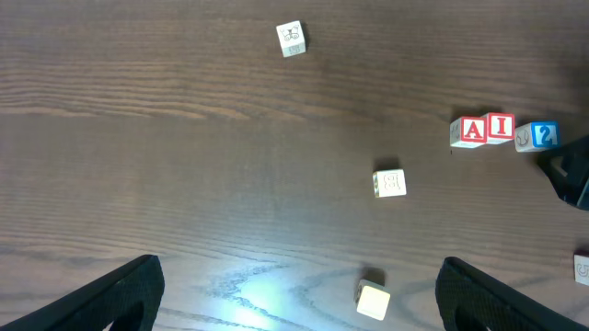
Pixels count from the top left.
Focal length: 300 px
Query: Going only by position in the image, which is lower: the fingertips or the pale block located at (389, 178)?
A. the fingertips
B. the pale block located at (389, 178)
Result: A
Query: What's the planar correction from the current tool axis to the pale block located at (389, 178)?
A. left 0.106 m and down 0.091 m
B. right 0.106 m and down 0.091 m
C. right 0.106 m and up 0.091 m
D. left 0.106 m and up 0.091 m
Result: B
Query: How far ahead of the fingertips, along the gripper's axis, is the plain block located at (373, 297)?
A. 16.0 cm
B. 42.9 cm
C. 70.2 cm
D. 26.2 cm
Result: A
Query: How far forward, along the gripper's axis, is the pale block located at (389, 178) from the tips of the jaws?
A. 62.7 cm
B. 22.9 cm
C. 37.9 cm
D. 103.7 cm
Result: B
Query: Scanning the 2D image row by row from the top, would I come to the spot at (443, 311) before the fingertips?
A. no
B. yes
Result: A
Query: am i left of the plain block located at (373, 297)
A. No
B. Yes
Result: B
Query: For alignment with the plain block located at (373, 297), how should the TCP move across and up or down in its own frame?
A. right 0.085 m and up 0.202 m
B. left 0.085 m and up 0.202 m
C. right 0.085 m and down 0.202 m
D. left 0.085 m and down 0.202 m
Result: C
